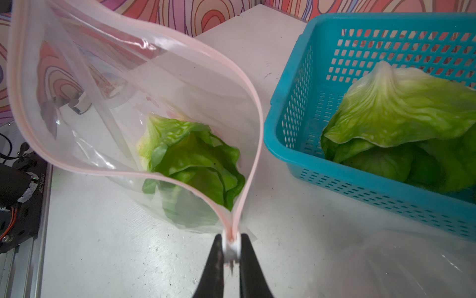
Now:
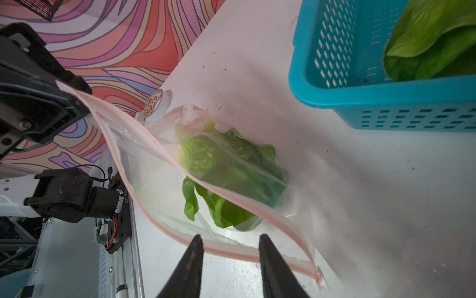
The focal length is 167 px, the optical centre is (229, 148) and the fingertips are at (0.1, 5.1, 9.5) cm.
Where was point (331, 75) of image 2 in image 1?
[288, 134]
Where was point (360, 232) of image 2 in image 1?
[284, 258]
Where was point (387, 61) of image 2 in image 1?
[322, 138]
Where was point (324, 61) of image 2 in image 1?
[287, 123]
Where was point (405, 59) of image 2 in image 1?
[332, 142]
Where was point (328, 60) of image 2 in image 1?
[289, 122]
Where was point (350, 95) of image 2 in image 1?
[297, 157]
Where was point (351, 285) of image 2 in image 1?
out of view
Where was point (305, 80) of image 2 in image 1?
[274, 135]
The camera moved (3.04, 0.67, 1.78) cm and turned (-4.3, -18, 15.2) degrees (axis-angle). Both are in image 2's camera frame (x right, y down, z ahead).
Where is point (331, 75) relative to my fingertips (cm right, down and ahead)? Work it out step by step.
Same point in image 1: (288, 134)
Lens distortion: small
With the camera's turn undone = (288, 134) rotated by (4.3, 18, -15.2) degrees = (348, 92)
Shift in x = 348 - 331 = 17 px
Pixels from centre = 348 - 229 = 119 px
Depth = (focal length × move right - pixels from centre × move ahead) / shift = (167 × 3.04 - 119 × 1.78) / 17 = (507.68 - 211.82) / 17 = 295.86 / 17 = 17.4 cm
Right of the camera ≈ 10.7 cm
Down from the camera ≈ -7.1 cm
Offset = (right, down, depth) - fingertips = (10.7, -7.1, 17.4) - (0.1, 5.1, 9.5) = (10.6, -12.2, 7.9) cm
Is that point where the fingertips would close? no
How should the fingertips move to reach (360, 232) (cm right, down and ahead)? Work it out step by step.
Same point in image 1: (284, 258)
Lens distortion: small, but non-square pixels can throw off triangulation
Depth ≈ 15.9 cm
Right of the camera ≈ 12.6 cm
Down from the camera ≈ 7.5 cm
Offset = (right, down, depth) - fingertips = (12.6, 7.5, 15.9) - (0.1, 5.1, 9.5) = (12.5, 2.4, 6.4) cm
Is that point where the fingertips would close? no
